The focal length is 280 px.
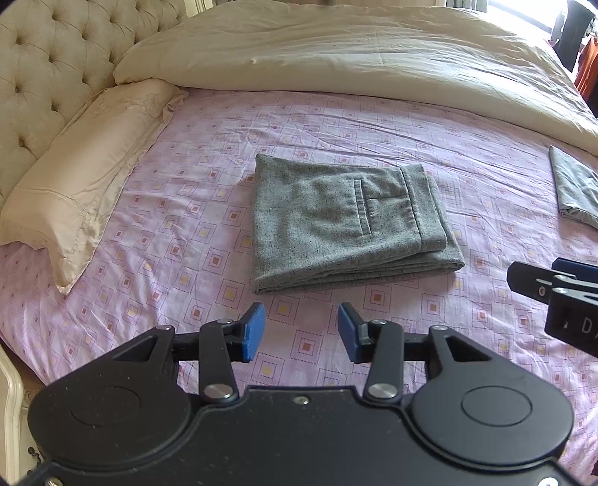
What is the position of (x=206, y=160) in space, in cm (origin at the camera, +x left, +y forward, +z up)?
(20.0, 54.8, 18.1)

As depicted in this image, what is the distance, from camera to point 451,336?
8.6cm

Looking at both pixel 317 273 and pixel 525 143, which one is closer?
pixel 317 273

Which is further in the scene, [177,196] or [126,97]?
[126,97]

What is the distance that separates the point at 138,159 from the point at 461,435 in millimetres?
754

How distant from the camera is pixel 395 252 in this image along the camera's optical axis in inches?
13.50

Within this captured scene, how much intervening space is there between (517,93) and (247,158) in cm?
77.5

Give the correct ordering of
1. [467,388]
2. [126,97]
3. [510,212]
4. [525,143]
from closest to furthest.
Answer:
[467,388], [510,212], [525,143], [126,97]

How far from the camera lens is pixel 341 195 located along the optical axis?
406mm

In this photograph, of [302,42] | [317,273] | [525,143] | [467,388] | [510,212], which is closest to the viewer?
[467,388]

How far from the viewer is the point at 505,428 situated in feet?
0.130

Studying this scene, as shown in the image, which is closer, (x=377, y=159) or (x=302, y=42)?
(x=377, y=159)

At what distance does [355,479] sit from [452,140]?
64.6 centimetres

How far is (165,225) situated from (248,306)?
23.3 centimetres

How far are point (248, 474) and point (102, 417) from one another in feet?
0.119

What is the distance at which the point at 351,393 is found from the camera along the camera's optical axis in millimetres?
62

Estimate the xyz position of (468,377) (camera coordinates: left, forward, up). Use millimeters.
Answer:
(-45, 60, -35)

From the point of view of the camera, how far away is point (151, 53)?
25.95 inches

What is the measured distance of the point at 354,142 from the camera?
21.12 inches

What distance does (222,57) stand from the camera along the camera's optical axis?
26.08 inches

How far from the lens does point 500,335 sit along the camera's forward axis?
315 mm

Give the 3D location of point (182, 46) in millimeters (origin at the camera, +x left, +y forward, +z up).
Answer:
(386, 673, 643)

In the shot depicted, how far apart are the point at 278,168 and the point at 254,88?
15.04 inches
